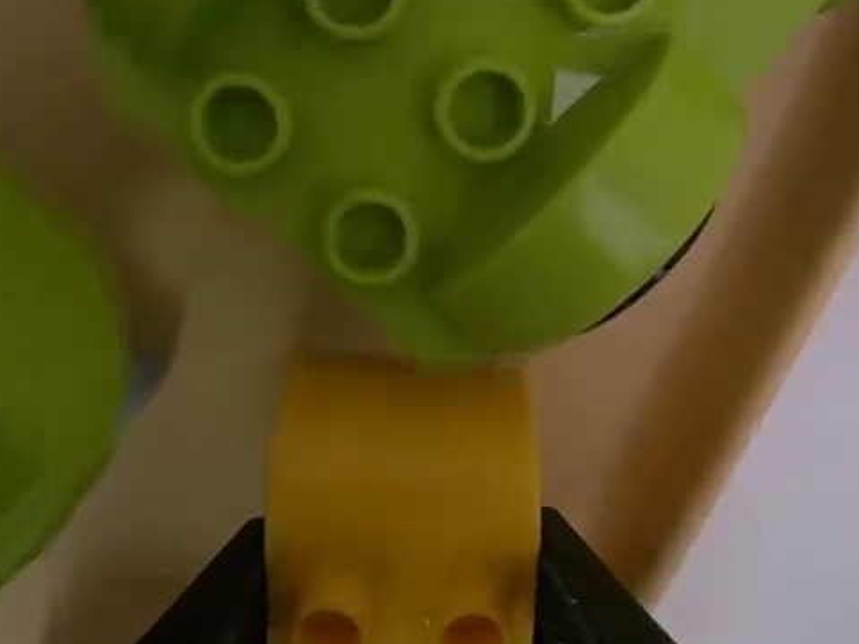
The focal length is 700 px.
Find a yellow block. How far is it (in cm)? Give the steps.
Location: (403, 443)
Endpoints: (266, 539), (539, 539)
Size in the image = 539 - 266 = 273 px
Physical size ≈ 3.1 cm
Depth = focal length · physical size / size in the image = 700 · 3.1 / 273 = 7.9 cm
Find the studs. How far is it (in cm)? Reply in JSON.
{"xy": [474, 643], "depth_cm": 7.8}
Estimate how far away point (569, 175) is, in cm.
6.1
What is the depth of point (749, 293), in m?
0.092
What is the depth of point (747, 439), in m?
0.090
